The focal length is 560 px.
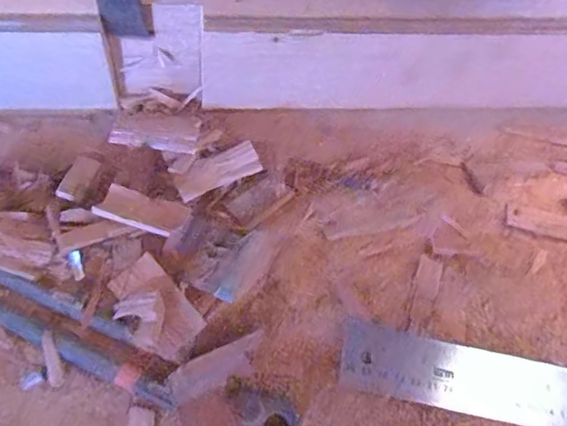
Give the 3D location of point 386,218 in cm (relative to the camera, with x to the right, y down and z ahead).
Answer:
(7.6, 0.3, 42.4)

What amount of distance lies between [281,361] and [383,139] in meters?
0.216

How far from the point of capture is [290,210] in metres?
0.408

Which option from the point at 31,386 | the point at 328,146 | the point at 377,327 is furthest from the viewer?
the point at 328,146

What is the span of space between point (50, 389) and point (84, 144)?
0.609 ft

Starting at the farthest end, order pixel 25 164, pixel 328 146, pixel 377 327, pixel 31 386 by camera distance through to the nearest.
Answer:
pixel 328 146, pixel 25 164, pixel 377 327, pixel 31 386

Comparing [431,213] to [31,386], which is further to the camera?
[431,213]

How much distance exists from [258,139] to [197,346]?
0.570 feet

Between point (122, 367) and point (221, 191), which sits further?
point (221, 191)

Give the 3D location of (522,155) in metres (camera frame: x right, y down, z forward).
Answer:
(0.197, -0.049, 0.477)

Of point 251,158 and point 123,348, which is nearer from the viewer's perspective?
point 123,348

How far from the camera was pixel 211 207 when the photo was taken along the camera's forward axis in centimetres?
39.5

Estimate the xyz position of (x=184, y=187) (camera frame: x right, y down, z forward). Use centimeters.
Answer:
(-7.1, -1.8, 39.7)

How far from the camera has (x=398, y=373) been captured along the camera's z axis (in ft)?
1.161

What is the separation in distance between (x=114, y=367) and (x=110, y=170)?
153mm

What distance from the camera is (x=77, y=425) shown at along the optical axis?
33.2cm

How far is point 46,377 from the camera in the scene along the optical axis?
13.10 inches

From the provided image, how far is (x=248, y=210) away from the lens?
0.395 m

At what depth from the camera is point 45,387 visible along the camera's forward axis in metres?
0.336

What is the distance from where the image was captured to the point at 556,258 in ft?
1.361

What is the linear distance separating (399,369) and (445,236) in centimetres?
11.0

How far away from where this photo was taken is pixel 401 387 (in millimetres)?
351

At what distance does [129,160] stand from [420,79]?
0.755 feet
